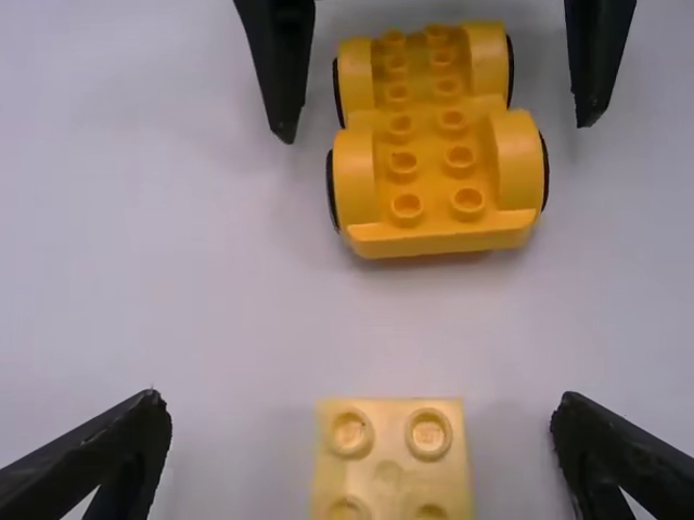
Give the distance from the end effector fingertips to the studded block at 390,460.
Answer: 1.3 cm
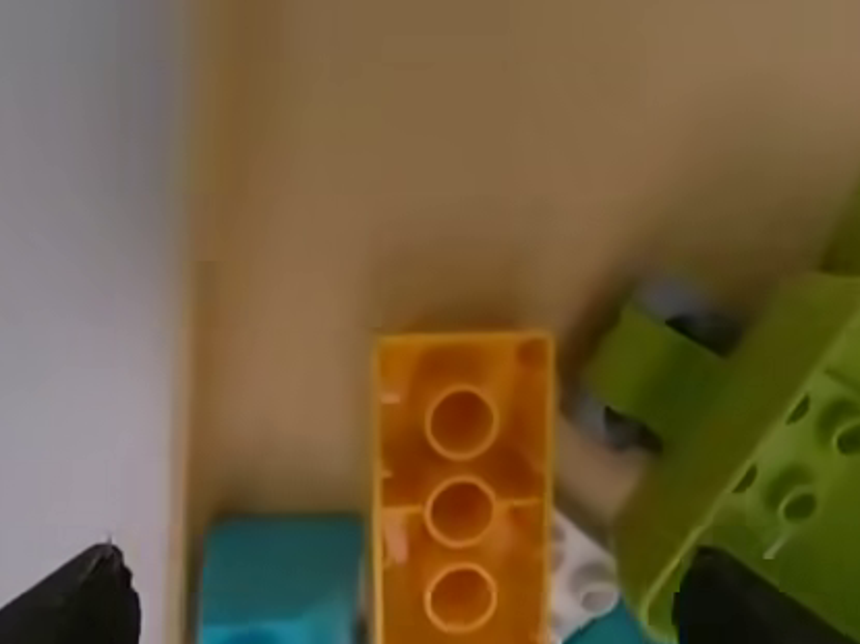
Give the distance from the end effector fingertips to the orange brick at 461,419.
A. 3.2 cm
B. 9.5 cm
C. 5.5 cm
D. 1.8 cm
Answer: C
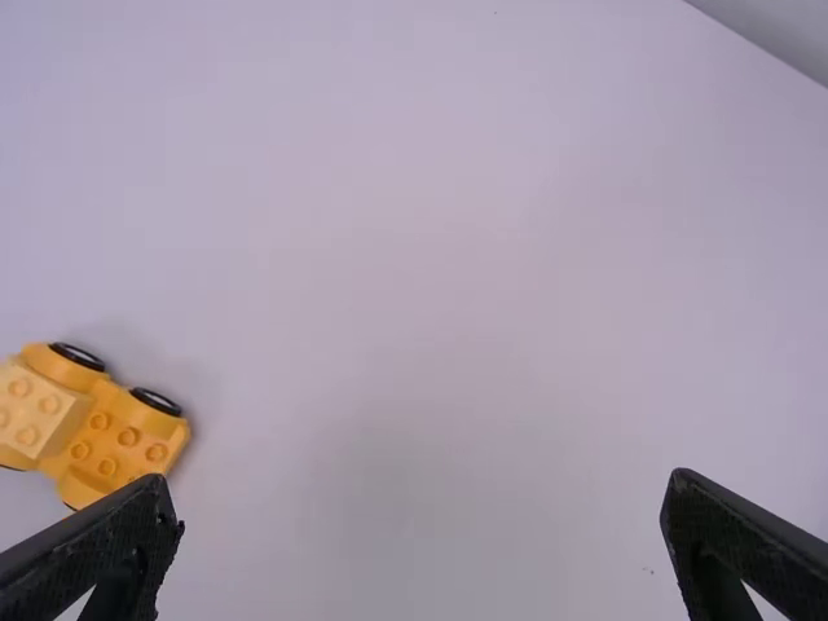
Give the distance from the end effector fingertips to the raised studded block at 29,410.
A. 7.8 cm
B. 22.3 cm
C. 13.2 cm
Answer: B
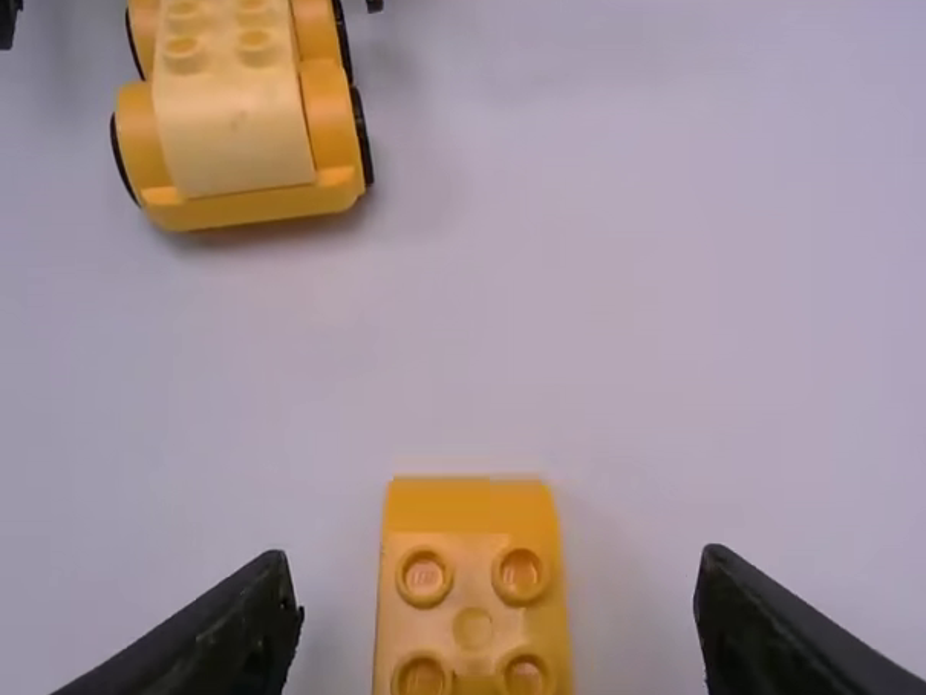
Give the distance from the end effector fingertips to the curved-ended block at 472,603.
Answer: 0.5 cm
